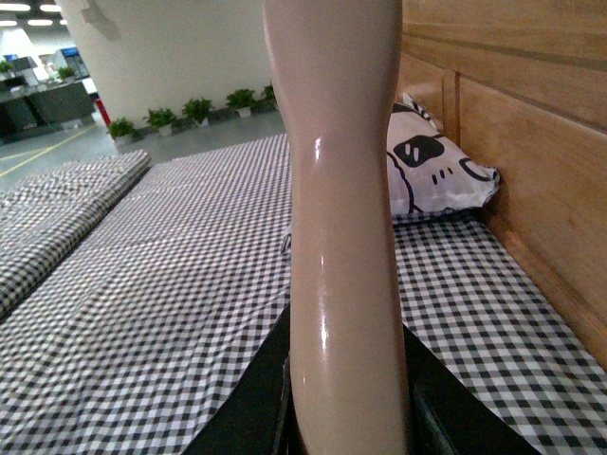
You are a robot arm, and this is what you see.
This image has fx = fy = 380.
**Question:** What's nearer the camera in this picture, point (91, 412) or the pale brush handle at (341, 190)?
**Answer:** The pale brush handle at (341, 190), I think.

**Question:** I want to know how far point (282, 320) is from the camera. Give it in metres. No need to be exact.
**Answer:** 0.09 m, roughly.

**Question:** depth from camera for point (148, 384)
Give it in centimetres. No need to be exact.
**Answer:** The depth is 56 cm.

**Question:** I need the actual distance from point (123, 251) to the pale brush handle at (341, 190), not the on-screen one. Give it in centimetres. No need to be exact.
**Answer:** They're about 99 cm apart.

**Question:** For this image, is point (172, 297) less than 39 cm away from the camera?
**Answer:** no

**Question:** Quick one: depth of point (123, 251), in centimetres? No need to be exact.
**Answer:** Roughly 96 cm from the viewpoint.

